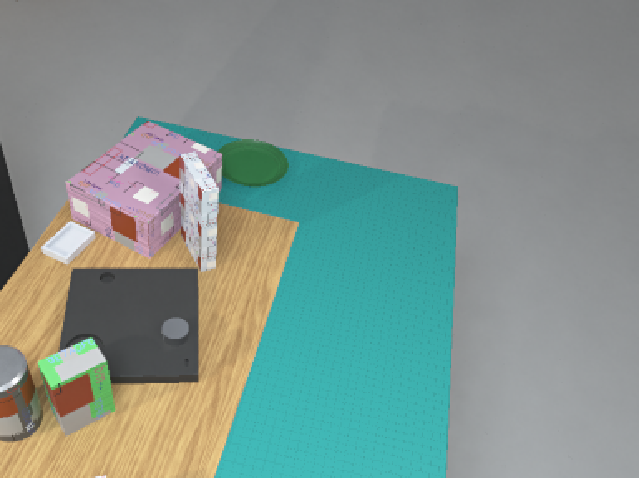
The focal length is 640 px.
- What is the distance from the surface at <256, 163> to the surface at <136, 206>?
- About 0.31 m.
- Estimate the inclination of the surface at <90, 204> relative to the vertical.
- About 1°.
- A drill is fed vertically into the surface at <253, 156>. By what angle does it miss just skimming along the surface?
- About 88°.
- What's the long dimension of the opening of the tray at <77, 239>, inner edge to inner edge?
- About 0.06 m.
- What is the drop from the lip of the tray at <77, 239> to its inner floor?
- About 0.01 m.
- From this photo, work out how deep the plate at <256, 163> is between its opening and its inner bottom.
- About 0.01 m.
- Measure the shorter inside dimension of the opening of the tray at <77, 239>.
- About 0.04 m.
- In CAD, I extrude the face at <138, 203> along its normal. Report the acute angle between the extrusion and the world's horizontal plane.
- About 90°.
